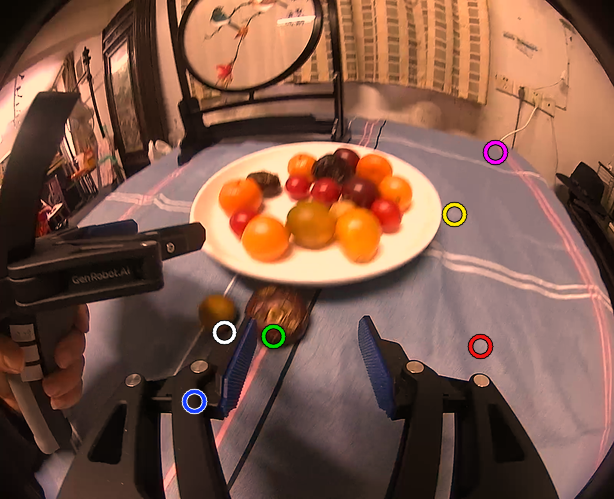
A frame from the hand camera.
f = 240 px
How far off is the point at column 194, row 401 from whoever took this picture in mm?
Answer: Approximately 56 mm.
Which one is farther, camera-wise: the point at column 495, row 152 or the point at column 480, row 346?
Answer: The point at column 495, row 152.
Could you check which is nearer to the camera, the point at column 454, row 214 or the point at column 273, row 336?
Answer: The point at column 273, row 336.
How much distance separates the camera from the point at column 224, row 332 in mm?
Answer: Approximately 158 mm.
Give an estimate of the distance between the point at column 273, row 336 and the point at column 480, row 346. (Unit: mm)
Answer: Approximately 145 mm.
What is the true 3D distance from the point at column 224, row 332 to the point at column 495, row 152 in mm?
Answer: Approximately 630 mm.
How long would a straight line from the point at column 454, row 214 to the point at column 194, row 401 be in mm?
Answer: Approximately 284 mm.
